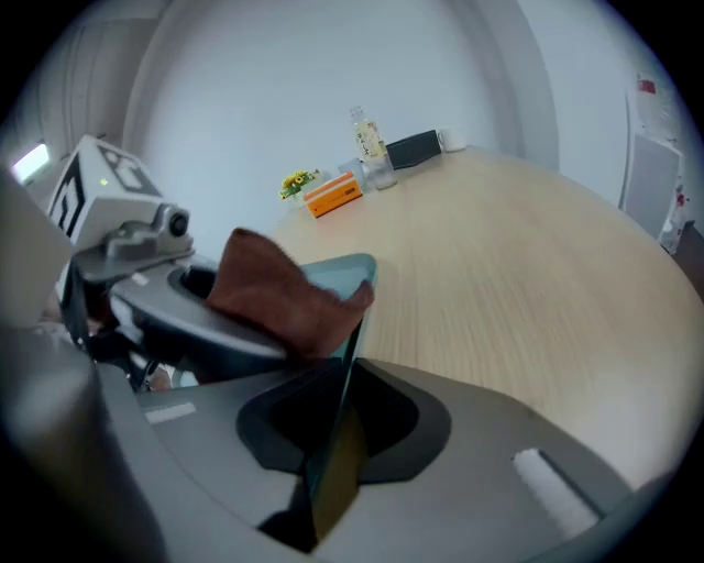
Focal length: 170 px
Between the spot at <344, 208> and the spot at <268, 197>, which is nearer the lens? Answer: The spot at <344, 208>
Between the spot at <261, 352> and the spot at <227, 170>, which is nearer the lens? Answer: The spot at <261, 352>
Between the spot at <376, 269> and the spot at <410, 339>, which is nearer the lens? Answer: The spot at <410, 339>
